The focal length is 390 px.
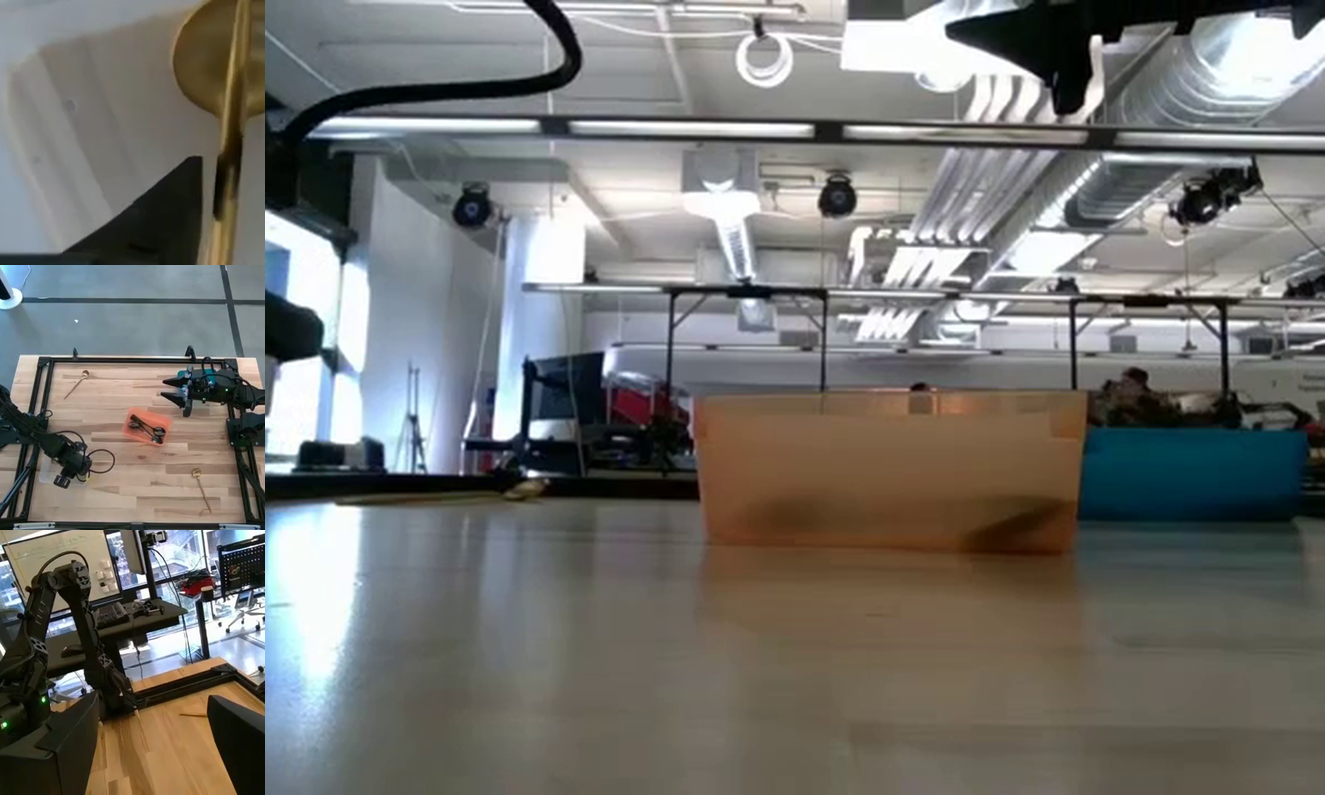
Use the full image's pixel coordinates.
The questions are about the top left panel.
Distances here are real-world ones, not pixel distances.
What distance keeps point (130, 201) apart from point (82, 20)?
5.7 centimetres

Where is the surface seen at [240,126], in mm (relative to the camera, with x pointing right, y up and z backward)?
(33, 2, -113)

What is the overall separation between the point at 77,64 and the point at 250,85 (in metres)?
0.05

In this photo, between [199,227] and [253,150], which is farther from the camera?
[253,150]

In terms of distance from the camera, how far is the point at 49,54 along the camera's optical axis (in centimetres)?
11.6

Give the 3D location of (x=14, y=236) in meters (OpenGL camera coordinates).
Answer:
(-0.035, -0.031, -0.130)

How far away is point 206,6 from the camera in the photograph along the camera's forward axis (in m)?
0.11

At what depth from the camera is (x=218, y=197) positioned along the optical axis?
11.7 cm

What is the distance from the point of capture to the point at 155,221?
69mm

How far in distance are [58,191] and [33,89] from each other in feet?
0.10

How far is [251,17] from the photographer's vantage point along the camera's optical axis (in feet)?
0.35

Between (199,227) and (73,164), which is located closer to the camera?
(199,227)

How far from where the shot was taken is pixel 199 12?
10.7 cm

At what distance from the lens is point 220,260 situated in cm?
12.3

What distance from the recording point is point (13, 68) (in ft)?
0.38

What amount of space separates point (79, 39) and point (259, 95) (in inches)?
2.21
